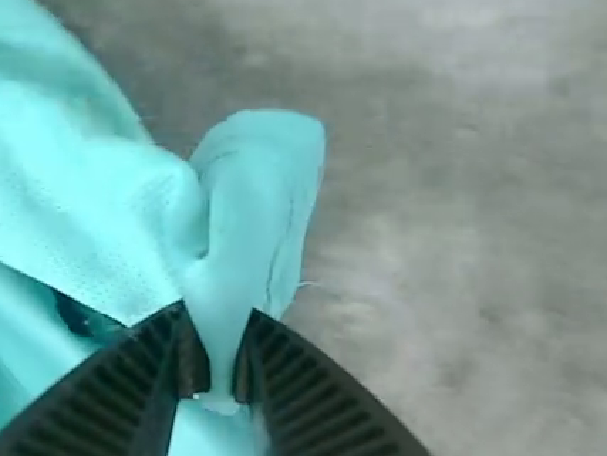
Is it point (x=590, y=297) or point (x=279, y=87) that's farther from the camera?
point (x=590, y=297)

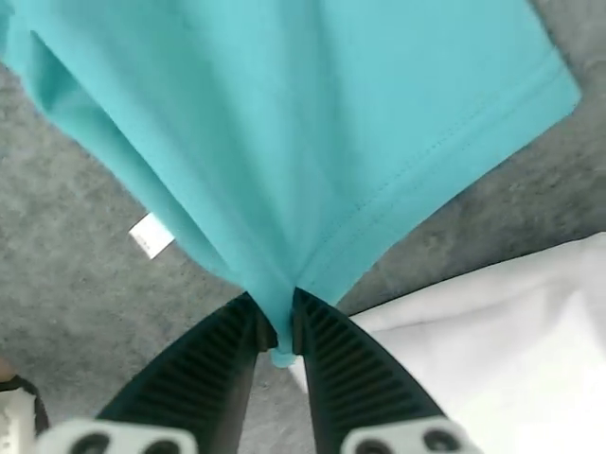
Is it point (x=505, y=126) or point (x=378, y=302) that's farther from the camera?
point (x=378, y=302)

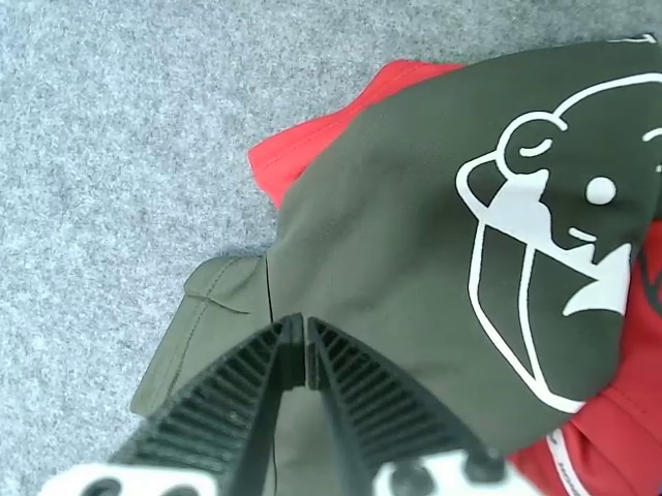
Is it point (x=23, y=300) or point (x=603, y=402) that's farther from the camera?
point (x=23, y=300)

